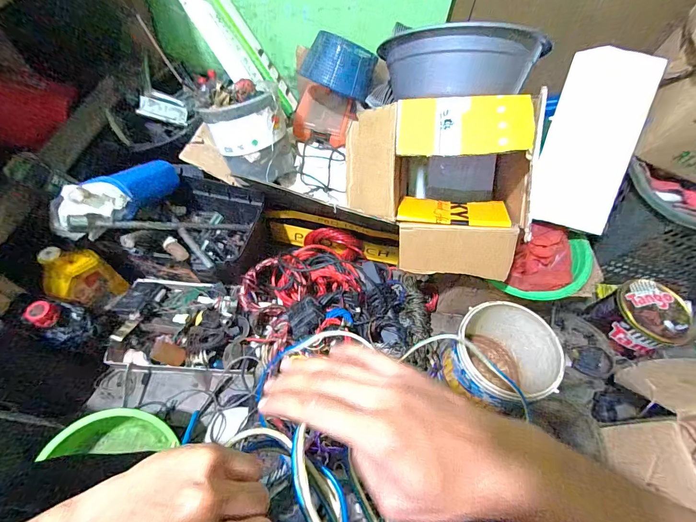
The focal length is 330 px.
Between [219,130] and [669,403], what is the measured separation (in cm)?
92.8

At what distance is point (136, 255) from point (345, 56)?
23.57 inches

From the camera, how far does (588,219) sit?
0.672 metres

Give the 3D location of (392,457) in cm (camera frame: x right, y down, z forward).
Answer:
(2.4, 10.7, 18.1)

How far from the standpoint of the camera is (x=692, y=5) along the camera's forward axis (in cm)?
66.0

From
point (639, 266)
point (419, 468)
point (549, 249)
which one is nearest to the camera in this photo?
point (419, 468)

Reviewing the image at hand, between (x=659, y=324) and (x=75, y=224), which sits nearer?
(x=75, y=224)

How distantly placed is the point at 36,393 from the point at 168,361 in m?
0.209

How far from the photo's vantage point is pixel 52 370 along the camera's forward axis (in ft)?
1.923

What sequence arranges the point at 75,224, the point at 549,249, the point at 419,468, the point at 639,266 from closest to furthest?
the point at 419,468 → the point at 75,224 → the point at 549,249 → the point at 639,266

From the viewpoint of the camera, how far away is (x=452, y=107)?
0.503 m

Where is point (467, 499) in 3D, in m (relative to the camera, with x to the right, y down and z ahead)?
(0.066, 0.132, 0.184)

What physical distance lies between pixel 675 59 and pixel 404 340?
759 mm

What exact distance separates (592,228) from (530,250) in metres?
0.123

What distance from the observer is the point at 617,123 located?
24.94 inches

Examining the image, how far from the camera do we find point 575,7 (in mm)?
794

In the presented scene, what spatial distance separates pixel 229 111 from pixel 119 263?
438 millimetres

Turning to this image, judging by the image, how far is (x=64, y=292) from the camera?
2.146 ft

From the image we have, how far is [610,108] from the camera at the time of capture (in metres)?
0.637

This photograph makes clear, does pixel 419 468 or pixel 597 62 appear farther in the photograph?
pixel 597 62

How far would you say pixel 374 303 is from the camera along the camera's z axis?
0.762 metres

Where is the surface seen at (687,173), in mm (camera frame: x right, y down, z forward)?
(686, -177, 671)

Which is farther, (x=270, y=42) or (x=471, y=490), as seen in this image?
(x=270, y=42)
